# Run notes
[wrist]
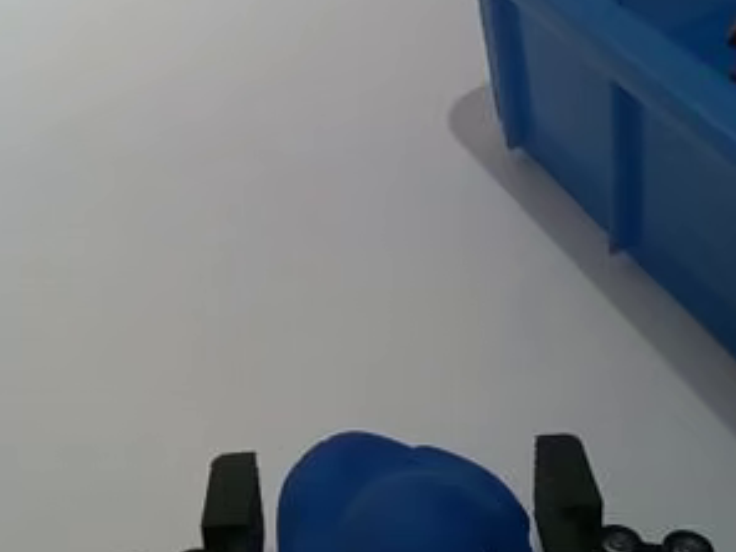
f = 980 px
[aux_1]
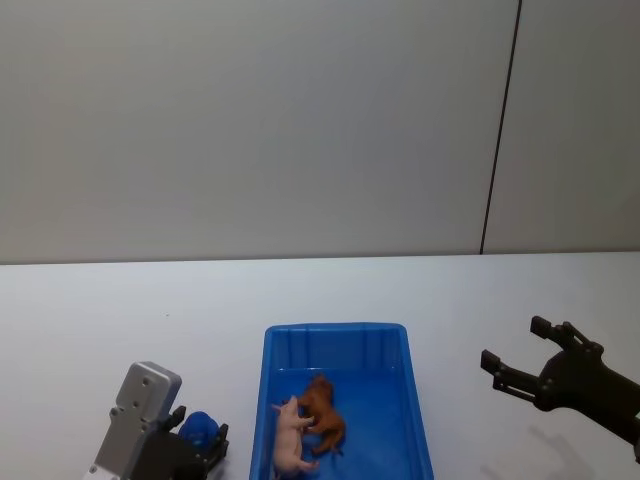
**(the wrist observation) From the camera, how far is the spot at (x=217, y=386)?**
approximately 22.2 cm

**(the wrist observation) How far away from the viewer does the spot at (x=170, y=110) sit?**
approximately 29.2 cm

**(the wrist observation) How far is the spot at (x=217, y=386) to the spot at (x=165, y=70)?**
approximately 12.6 cm

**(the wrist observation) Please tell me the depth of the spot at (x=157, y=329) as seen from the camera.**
approximately 23.5 cm

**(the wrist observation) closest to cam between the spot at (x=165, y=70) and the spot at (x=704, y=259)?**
the spot at (x=704, y=259)

